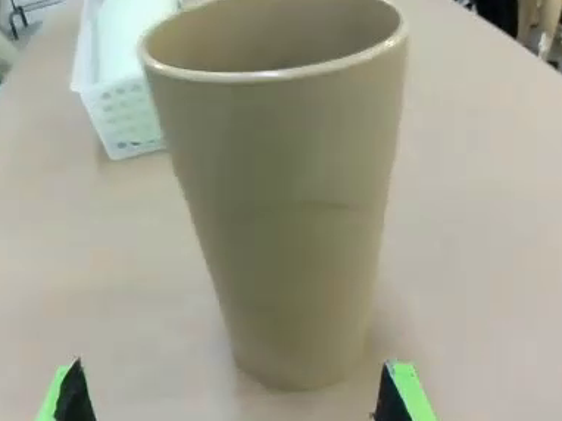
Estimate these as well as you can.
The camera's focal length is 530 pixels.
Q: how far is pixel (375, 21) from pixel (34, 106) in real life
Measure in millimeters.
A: They're about 442 mm apart.
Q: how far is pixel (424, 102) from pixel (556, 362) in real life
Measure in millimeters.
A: They're about 262 mm apart.
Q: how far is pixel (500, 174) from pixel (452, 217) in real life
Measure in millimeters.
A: They're about 62 mm apart.
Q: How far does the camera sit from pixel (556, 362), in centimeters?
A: Pixel (556, 362) sits about 23.1 cm away.
